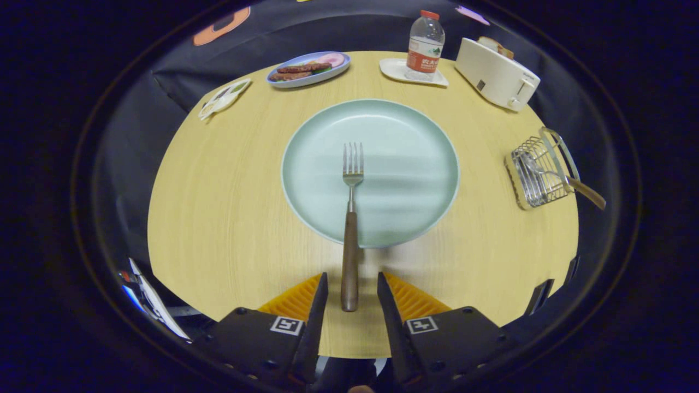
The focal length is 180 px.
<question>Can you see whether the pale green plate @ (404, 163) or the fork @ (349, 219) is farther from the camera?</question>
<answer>The pale green plate is more distant.</answer>
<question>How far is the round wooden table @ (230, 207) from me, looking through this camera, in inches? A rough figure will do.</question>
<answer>8 in, roughly.</answer>
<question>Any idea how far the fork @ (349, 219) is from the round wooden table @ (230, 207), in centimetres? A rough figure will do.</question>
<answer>That's roughly 18 cm.</answer>
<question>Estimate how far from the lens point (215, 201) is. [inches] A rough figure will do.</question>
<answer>Maybe 9 in.</answer>
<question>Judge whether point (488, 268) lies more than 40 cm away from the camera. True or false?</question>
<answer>false</answer>
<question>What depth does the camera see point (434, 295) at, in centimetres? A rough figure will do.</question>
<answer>It's about 16 cm away.</answer>
